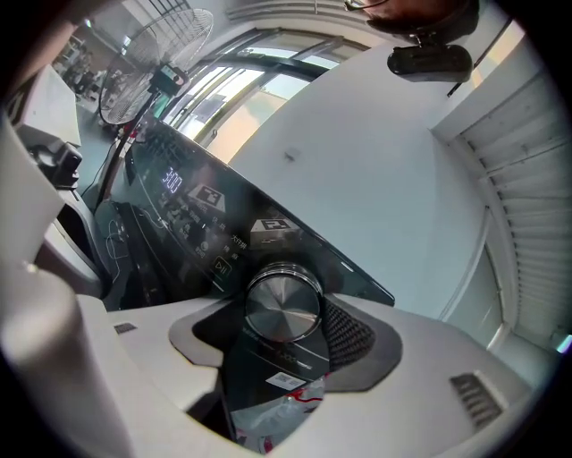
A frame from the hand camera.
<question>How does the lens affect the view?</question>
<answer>The view is curved like a fisheye shot, with dark corners.</answer>
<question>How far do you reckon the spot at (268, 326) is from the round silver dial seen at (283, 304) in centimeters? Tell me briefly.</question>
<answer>They're about 2.3 centimeters apart.</answer>
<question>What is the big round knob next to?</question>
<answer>It is next to the glossy black panel with the lit display.</answer>
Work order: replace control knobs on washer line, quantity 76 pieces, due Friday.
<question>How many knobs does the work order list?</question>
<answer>The work order lists 76 pieces.</answer>
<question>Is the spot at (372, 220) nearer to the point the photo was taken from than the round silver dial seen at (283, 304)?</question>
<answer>No.</answer>
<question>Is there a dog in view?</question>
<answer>No, there is no dog in view.</answer>
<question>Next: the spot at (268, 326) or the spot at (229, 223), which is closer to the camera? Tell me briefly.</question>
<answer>It's the spot at (268, 326).</answer>
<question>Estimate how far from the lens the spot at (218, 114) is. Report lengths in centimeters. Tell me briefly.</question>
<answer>Depth: 137.4 centimeters.</answer>
